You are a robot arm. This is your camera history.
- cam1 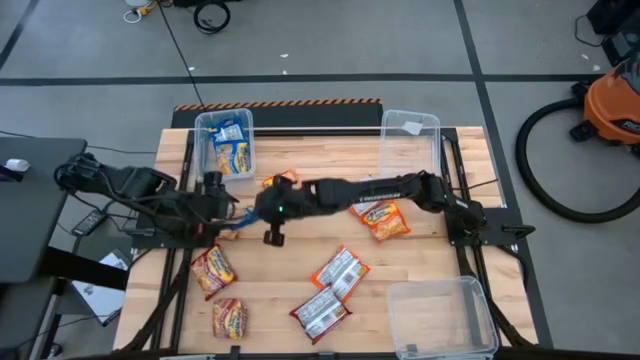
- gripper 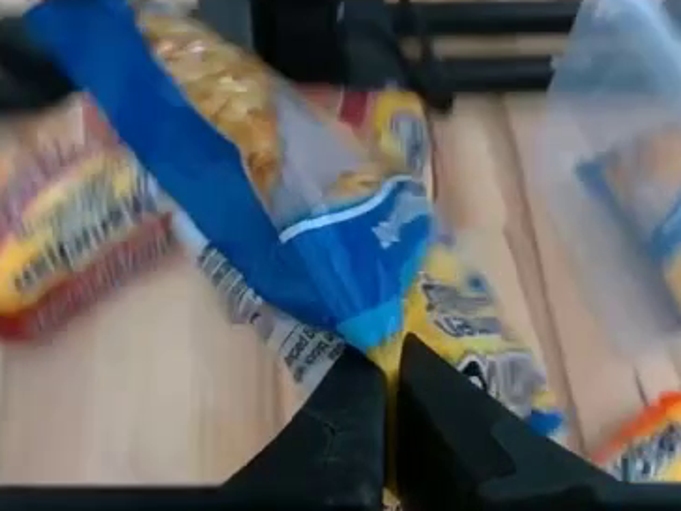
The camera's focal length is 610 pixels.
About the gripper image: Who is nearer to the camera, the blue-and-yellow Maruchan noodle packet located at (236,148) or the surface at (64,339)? the blue-and-yellow Maruchan noodle packet located at (236,148)
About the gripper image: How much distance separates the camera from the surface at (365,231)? around 0.104m
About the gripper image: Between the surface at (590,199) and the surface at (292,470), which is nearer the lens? the surface at (292,470)
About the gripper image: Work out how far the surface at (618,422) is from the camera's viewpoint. around 0.307m
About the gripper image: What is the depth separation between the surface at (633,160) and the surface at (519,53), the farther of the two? around 0.124m
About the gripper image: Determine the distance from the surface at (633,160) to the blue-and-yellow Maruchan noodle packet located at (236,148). around 0.248m
